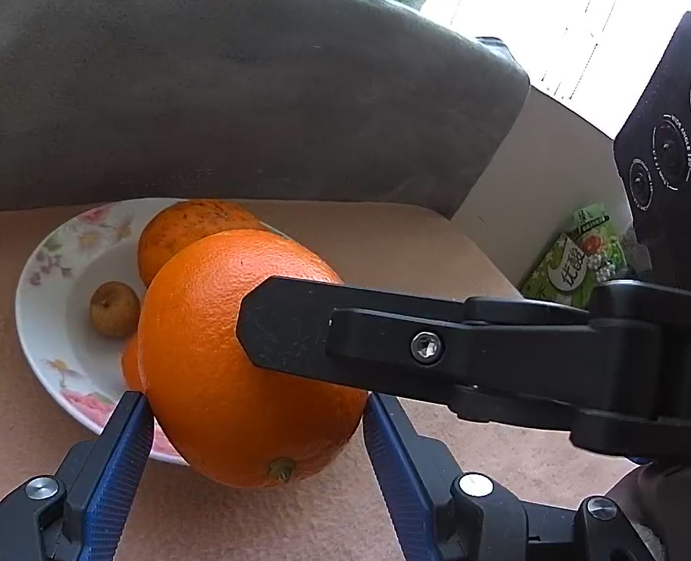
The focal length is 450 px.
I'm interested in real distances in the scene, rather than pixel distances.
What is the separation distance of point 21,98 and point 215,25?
11.2cm

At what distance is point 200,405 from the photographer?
92 mm

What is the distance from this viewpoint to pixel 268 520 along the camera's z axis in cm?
17.3

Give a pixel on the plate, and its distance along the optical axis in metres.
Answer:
[46,308], 0.176 metres

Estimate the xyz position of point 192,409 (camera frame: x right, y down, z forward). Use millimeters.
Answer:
(-33, 29, 92)

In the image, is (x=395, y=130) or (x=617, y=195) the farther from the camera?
(x=617, y=195)

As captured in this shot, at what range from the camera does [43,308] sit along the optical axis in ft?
0.568

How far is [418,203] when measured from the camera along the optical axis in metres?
0.455

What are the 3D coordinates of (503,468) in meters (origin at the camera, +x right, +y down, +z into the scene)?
(0.101, 0.113, 0.248)

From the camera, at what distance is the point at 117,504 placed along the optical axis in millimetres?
75

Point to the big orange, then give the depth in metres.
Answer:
[241, 364], 0.093 metres

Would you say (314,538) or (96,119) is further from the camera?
(96,119)

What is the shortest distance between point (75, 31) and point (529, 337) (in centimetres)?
22.6

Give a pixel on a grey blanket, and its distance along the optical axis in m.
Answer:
[90, 64], 0.182 m

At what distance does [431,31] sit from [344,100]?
9.4 cm

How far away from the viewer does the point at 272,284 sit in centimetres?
8.7

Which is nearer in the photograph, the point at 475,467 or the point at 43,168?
the point at 43,168

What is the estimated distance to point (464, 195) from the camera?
48.2cm

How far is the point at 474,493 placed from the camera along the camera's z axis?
76 mm

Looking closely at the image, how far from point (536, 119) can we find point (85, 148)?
47.3 cm
